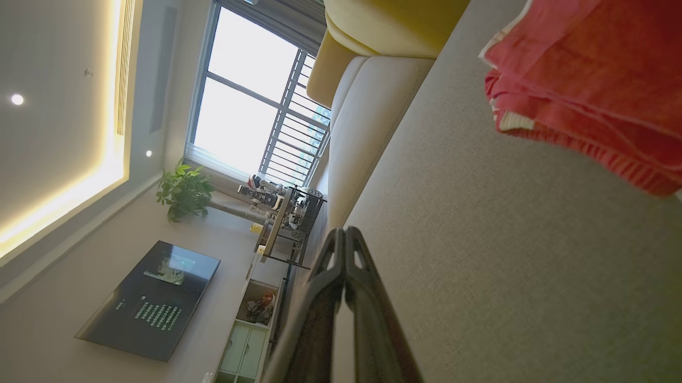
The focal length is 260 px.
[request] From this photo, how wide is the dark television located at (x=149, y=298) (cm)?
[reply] Maybe 77.7 cm.
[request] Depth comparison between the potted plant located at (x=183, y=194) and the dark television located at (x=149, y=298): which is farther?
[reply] The potted plant is deeper.
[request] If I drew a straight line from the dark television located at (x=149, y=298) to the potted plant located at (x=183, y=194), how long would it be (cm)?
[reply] It's about 149.3 cm.
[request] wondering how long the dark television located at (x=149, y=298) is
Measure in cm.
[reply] Maybe 121.2 cm.
